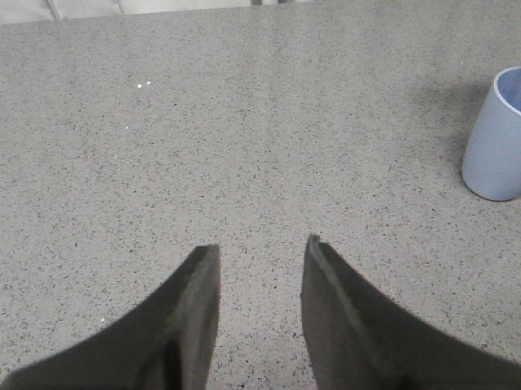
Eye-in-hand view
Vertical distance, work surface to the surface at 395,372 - 0.24 metres
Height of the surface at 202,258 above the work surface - 0.21 metres
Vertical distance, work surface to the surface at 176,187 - 0.00 metres
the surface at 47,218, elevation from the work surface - 0.00 metres
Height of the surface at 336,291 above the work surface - 0.22 metres
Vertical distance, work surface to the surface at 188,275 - 0.21 metres
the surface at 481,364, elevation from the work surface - 0.24 metres
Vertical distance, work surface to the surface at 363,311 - 0.23 metres
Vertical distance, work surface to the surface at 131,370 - 0.24 metres
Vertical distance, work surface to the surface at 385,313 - 0.23 metres
